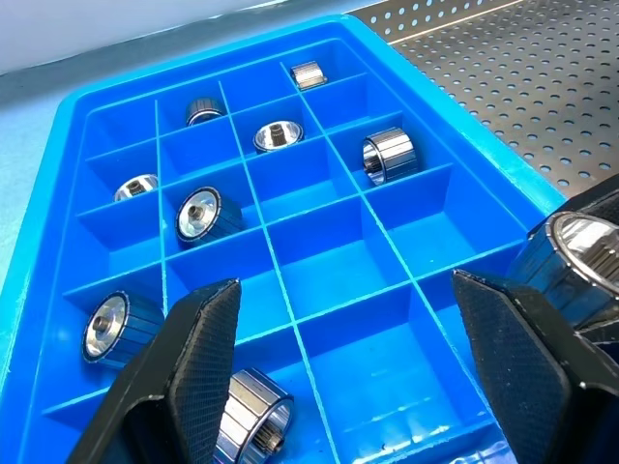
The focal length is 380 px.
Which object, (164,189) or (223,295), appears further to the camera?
(164,189)

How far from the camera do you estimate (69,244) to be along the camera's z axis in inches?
7.89

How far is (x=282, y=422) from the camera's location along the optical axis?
0.500 ft

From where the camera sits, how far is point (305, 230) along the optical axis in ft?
0.675

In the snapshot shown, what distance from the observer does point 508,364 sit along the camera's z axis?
0.251ft

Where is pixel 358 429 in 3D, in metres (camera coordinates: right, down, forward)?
(0.020, 0.082, 0.162)

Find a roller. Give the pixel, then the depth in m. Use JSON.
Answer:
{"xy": [253, 421], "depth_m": 0.138}

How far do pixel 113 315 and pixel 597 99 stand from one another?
0.373m

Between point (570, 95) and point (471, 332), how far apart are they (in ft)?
1.008

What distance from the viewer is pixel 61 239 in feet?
0.645

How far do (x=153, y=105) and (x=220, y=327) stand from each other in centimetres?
26.1

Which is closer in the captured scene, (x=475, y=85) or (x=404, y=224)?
(x=404, y=224)

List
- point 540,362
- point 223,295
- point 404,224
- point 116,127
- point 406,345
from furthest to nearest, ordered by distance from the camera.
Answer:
point 116,127
point 404,224
point 406,345
point 223,295
point 540,362

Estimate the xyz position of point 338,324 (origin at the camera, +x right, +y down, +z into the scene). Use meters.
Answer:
(0.012, 0.039, 0.169)

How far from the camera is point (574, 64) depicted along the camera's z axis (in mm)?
337

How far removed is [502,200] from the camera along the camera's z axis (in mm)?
170

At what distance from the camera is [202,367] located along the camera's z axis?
7.3cm

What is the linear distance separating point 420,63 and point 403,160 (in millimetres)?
210
